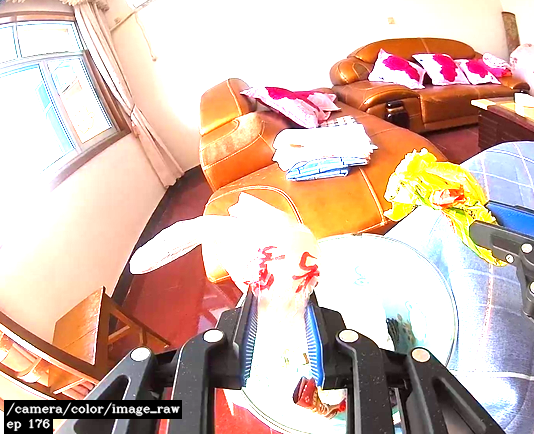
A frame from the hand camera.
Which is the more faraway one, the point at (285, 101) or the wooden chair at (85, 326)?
point at (285, 101)
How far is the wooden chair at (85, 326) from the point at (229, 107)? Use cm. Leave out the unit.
120.8
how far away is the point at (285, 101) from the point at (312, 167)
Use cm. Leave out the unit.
63.2
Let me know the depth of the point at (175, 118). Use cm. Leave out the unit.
226.3
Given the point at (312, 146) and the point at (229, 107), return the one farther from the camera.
point at (229, 107)
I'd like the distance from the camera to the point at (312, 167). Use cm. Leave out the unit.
81.2
